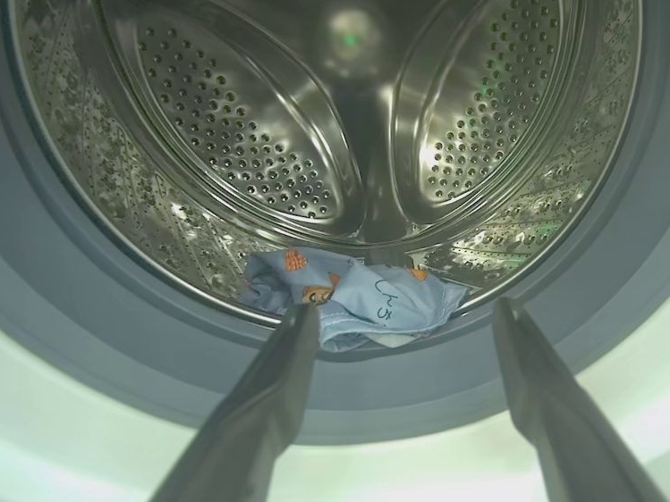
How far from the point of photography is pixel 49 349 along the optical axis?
0.695 feet

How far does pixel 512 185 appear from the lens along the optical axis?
0.516m

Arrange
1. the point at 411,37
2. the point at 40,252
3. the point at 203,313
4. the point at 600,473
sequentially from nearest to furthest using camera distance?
the point at 600,473, the point at 40,252, the point at 203,313, the point at 411,37

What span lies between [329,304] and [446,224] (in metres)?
0.309

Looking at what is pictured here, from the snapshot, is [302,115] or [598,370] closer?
[598,370]

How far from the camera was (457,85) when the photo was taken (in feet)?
1.542

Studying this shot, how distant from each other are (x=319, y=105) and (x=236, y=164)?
0.400ft

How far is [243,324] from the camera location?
0.948ft

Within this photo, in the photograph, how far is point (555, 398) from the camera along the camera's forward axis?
6.9 cm

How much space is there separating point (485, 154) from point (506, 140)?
3.0 centimetres

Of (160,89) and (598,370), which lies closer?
(598,370)

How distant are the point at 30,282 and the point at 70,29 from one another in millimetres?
322

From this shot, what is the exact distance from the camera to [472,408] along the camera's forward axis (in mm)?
226

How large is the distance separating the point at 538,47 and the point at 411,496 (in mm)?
454

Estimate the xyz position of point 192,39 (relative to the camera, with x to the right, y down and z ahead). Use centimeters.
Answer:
(-13.8, -20.9, 46.9)

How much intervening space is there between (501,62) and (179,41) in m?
0.331

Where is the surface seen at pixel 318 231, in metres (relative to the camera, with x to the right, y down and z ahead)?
(-0.018, -0.023, 0.574)

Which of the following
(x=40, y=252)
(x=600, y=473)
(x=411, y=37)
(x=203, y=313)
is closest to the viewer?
(x=600, y=473)

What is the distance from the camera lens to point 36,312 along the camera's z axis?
20.2 centimetres

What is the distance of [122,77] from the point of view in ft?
1.584

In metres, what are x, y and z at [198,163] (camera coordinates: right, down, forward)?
(-0.151, -0.098, 0.534)

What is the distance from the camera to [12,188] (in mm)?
207

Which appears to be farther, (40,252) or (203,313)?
(203,313)
